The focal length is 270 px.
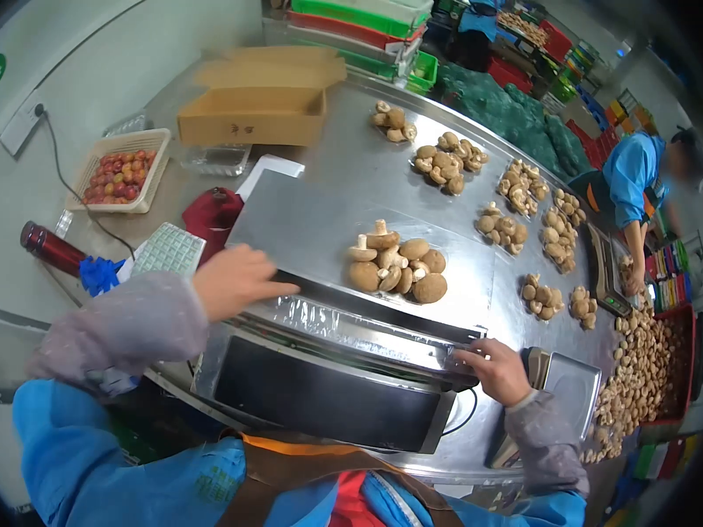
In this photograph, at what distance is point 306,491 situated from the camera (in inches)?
6.99

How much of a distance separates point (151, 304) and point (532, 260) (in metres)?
0.93

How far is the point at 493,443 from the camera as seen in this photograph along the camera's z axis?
519 mm

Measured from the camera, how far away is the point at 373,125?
0.74 meters

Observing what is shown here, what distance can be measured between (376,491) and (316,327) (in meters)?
0.25

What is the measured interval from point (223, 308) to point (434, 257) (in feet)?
1.08

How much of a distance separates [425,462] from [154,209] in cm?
95.1

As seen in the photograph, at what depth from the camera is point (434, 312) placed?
0.46 metres

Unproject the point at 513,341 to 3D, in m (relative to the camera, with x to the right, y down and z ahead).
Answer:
(0.444, 0.212, 0.617)

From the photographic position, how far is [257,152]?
62.7 cm

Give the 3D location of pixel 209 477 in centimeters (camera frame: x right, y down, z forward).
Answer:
(-11.2, 17.9, 14.6)

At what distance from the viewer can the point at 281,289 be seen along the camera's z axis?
12.92 inches

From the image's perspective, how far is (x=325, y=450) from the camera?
26.9 cm

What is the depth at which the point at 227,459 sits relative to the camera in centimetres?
18.4

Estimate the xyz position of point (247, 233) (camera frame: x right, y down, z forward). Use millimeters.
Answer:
(-169, -49, 419)

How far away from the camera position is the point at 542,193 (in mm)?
784
